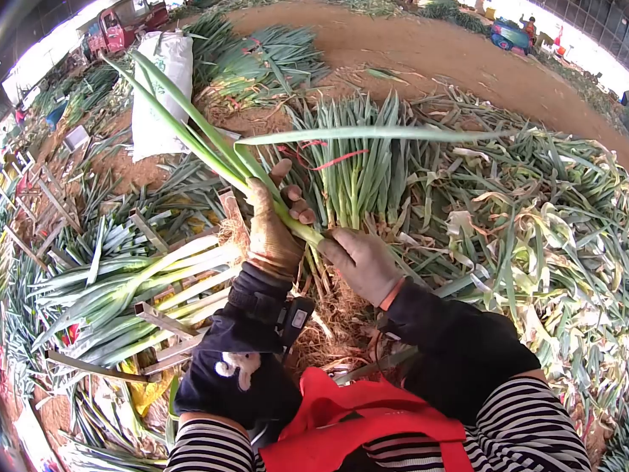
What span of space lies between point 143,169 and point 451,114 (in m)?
1.91

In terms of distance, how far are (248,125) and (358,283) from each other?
4.347ft

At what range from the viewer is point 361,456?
20.1 cm

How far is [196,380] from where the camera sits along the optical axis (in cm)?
27.1

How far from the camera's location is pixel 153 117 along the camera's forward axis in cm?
108.1

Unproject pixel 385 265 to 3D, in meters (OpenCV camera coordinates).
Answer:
(0.093, 0.038, 0.331)

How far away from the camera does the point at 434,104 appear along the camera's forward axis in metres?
1.42

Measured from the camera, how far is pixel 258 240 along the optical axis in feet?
1.09

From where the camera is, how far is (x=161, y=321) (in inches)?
21.19

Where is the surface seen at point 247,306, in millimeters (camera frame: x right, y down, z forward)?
(-87, 89, 318)

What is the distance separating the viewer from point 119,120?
159.3 cm

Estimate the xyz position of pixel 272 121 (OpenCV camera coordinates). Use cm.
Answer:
(-24.8, -64.9, 137.3)

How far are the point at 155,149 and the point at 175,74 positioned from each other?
41.8 centimetres

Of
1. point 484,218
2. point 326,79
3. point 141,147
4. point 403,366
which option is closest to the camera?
point 403,366

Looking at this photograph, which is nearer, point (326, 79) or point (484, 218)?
point (484, 218)

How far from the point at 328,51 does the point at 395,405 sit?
262.6cm

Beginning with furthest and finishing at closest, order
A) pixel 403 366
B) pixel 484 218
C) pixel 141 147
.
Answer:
pixel 141 147, pixel 484 218, pixel 403 366

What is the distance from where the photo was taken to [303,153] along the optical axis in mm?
1160

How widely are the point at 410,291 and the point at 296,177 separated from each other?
84.9 centimetres

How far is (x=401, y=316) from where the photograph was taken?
1.059ft

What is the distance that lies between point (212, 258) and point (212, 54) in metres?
1.50

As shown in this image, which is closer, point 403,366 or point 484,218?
point 403,366
